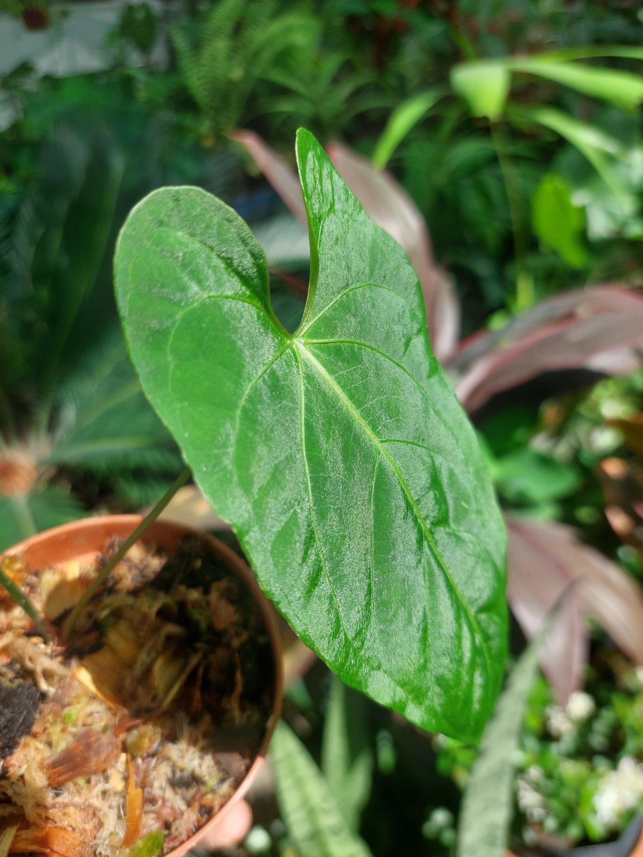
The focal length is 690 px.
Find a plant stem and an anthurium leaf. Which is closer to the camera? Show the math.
Plant stem: at (514, 221), depth: about 64.1 cm
Anthurium leaf: at (326, 443), depth: about 19.5 cm
Compare the depths: 19.5 < 64.1
Closer to the camera: anthurium leaf
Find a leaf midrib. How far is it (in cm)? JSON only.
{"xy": [401, 481], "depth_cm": 21.1}
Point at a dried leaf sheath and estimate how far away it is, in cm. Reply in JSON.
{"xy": [133, 807], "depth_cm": 22.1}
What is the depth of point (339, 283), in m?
0.208
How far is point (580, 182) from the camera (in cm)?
62.7
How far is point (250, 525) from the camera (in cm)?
17.3
